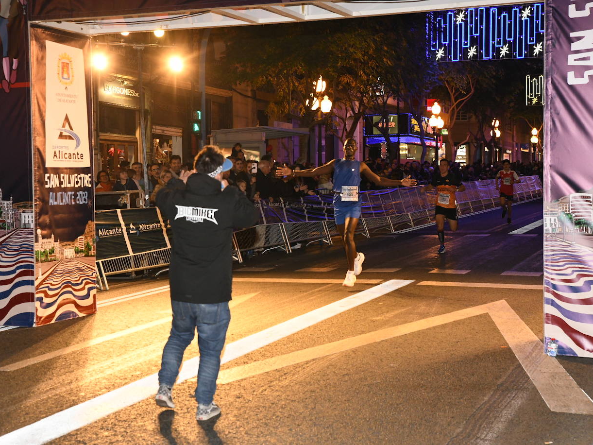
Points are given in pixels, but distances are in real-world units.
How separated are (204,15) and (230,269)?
14.1ft

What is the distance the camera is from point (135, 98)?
26.8m

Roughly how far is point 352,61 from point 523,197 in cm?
1802

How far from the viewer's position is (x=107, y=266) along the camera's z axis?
1192 centimetres

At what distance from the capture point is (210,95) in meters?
31.4

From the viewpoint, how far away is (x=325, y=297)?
994cm

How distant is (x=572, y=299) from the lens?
21.8 ft

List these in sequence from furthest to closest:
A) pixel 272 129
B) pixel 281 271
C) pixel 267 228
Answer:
pixel 272 129 → pixel 267 228 → pixel 281 271

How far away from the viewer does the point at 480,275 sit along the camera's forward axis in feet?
38.9

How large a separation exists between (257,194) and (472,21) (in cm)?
664

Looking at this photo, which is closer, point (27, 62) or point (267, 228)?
point (27, 62)

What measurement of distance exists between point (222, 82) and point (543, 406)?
86.6ft

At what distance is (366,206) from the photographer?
20584 mm

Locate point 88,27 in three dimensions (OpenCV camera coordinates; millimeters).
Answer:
(-2454, -2297, 9028)

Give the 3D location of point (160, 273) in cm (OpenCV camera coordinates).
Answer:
(-228, 86, 1281)

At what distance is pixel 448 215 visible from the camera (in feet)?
51.0

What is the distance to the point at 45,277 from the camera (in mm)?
8635

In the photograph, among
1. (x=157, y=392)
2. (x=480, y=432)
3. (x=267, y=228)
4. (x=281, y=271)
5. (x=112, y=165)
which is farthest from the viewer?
(x=112, y=165)

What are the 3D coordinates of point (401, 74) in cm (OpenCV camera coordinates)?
(416, -584, 3008)

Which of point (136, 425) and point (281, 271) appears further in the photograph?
point (281, 271)

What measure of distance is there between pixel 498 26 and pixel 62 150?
11.8m

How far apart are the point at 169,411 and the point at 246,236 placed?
32.6 ft

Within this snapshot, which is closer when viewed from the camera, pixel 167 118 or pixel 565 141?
pixel 565 141
